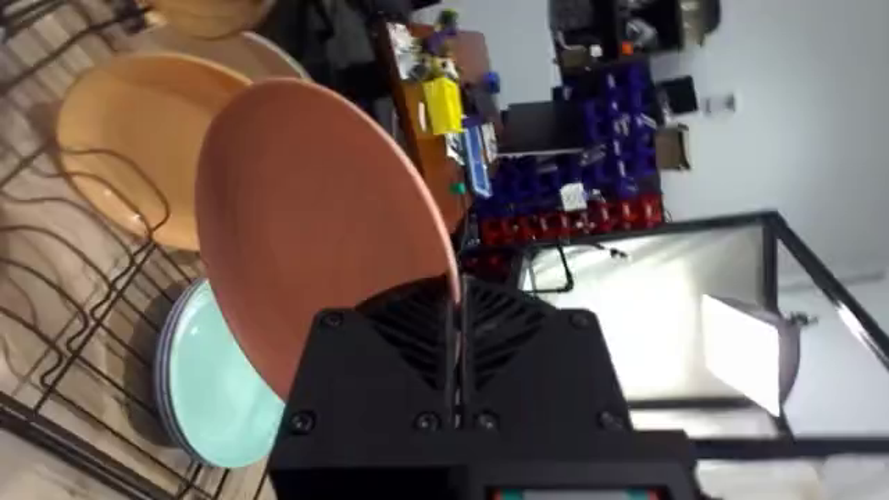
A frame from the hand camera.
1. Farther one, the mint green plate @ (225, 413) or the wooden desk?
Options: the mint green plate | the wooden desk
the wooden desk
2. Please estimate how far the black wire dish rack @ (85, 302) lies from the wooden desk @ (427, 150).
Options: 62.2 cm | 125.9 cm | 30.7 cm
125.9 cm
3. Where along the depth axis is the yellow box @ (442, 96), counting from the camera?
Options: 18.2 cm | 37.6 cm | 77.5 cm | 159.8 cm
159.8 cm
